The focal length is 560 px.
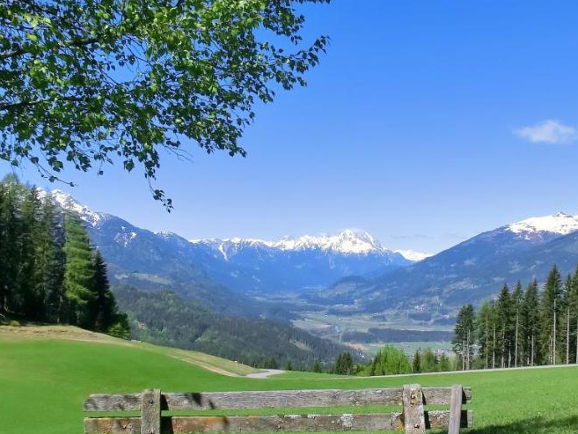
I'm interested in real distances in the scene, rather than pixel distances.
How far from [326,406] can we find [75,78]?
5524mm

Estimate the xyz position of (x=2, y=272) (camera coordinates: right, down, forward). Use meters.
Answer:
(-37.57, 7.56, 74.78)

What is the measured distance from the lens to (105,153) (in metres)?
9.28

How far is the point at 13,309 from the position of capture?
79358 millimetres

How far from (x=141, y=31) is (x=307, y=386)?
145 ft

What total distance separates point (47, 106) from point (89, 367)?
45750mm

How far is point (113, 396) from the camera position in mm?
7498

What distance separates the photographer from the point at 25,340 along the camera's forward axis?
5656 cm

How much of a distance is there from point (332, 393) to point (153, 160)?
4791 millimetres

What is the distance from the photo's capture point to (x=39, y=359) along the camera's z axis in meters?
49.3

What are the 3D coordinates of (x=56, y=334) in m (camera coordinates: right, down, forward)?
(-27.23, 14.08, 65.99)

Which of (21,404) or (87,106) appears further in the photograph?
(21,404)

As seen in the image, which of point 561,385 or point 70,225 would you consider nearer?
point 561,385

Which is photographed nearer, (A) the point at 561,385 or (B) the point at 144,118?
(B) the point at 144,118

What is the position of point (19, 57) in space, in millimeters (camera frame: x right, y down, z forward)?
(-3946, -2308, 8643)

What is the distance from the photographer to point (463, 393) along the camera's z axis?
758 cm

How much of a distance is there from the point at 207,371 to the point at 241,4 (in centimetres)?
5142

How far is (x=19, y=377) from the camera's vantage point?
43009 mm

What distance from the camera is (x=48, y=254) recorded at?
81247 millimetres

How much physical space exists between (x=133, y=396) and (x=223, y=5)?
17.7 ft

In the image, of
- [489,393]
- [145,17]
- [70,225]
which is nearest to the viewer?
[145,17]

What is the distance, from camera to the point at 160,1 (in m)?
8.43

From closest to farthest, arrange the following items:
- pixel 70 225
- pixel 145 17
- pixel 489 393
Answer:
pixel 145 17 → pixel 489 393 → pixel 70 225
